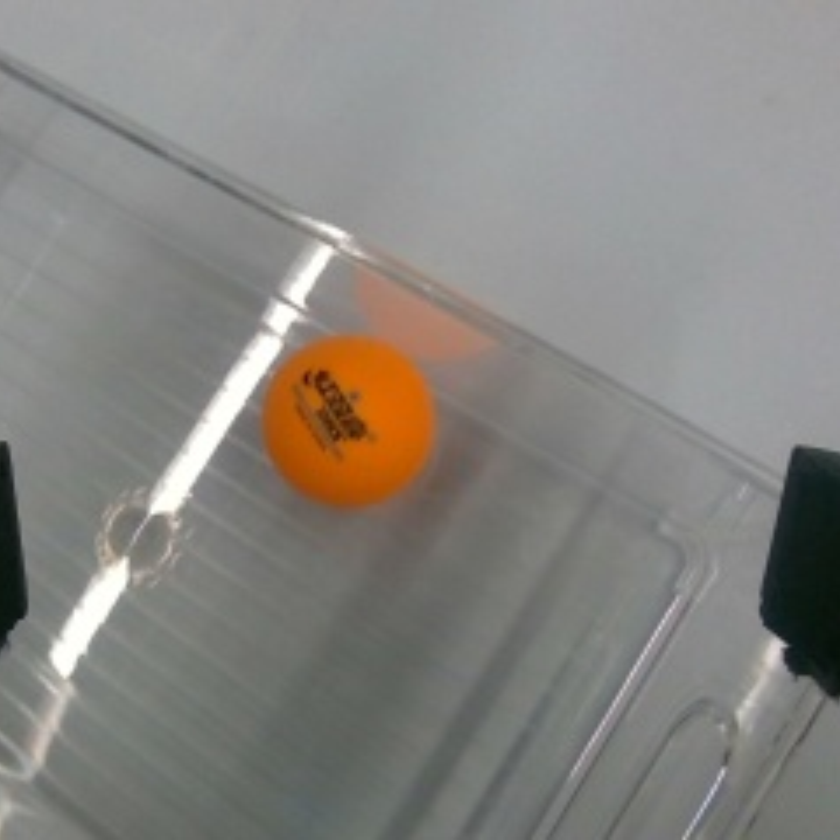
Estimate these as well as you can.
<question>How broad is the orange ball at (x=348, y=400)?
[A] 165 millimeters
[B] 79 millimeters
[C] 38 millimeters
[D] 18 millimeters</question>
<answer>C</answer>
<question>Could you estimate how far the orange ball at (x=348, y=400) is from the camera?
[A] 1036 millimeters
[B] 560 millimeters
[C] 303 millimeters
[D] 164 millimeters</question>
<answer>D</answer>
